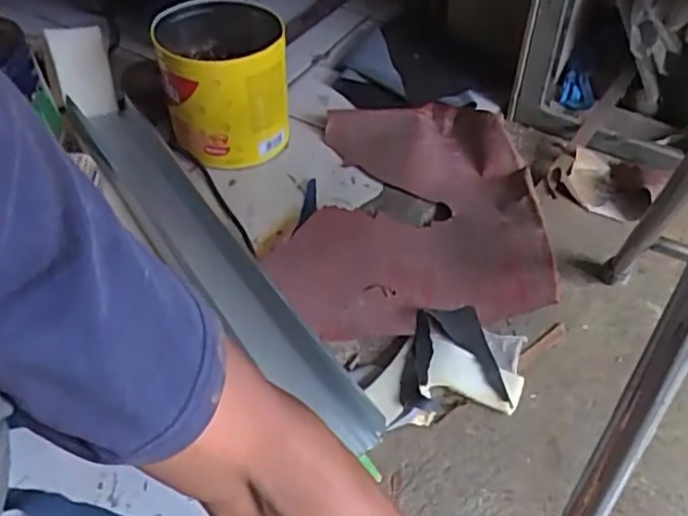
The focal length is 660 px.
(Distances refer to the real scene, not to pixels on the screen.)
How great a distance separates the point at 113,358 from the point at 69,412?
1.01 inches

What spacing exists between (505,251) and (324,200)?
0.741 ft

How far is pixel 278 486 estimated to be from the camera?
327 millimetres

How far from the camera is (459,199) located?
2.904 ft

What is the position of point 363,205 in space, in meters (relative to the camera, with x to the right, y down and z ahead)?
(0.025, -0.064, 0.795)

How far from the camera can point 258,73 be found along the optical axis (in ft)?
2.470

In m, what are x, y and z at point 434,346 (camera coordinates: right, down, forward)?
(0.096, 0.093, 0.692)

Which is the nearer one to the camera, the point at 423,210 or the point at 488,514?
the point at 488,514

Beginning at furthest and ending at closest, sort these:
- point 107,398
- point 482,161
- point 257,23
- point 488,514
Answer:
point 482,161 → point 257,23 → point 488,514 → point 107,398

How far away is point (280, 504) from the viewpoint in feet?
1.086

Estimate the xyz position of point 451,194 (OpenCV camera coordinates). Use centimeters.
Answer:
(14.9, -8.7, 89.0)

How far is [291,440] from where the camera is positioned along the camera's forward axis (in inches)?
13.17

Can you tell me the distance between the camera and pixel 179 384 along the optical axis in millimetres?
279

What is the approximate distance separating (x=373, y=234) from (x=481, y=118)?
0.243 metres

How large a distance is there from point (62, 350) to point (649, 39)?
85.6 centimetres

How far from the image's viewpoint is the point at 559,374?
67.9 centimetres

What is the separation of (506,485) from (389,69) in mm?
580

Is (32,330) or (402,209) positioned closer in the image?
(32,330)

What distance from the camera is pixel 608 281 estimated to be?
755mm

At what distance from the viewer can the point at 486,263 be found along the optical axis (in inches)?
29.42

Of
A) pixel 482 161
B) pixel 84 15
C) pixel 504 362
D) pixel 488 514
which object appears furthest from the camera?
pixel 84 15

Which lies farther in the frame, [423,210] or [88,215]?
[423,210]

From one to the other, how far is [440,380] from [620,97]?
541 millimetres
